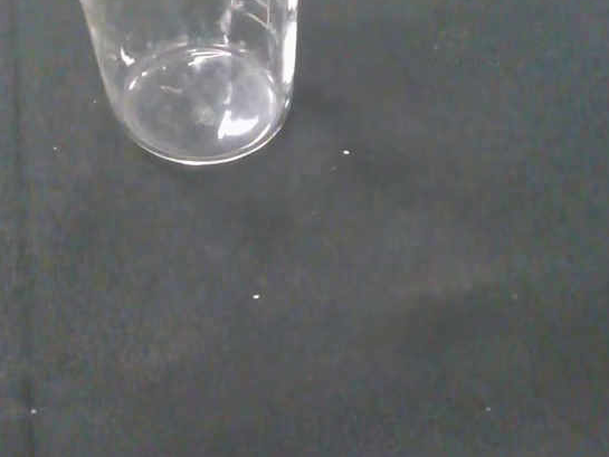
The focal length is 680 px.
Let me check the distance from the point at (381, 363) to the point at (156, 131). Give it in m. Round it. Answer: My estimate is 0.11 m.
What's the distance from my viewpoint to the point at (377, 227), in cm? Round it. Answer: Maybe 23 cm.
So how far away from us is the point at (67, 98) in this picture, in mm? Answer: Around 247 mm.
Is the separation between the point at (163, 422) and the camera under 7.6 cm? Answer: no
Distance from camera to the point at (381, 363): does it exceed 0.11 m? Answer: yes
